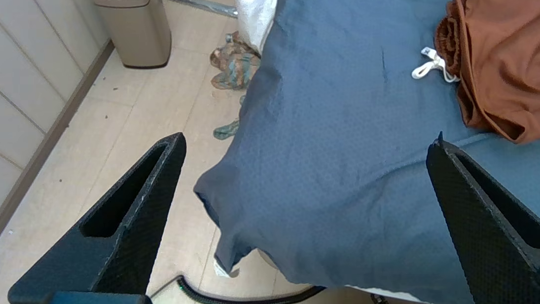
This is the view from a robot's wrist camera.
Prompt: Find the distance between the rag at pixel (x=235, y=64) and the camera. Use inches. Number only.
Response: 40.1

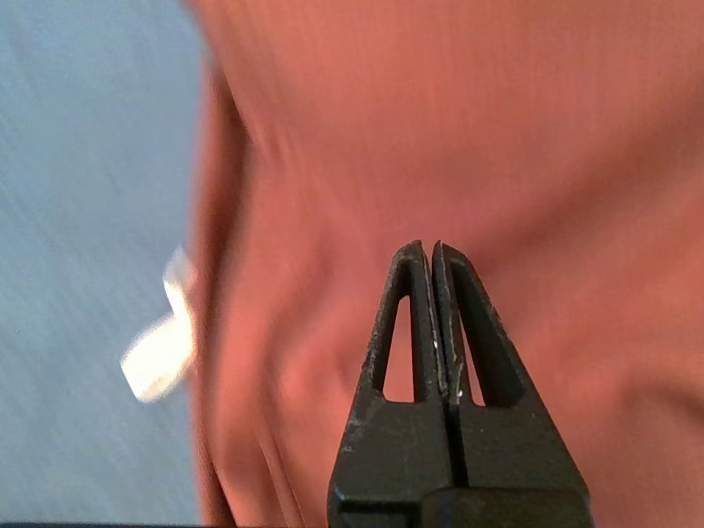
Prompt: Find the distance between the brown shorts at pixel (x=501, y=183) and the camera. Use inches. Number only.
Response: 6.5

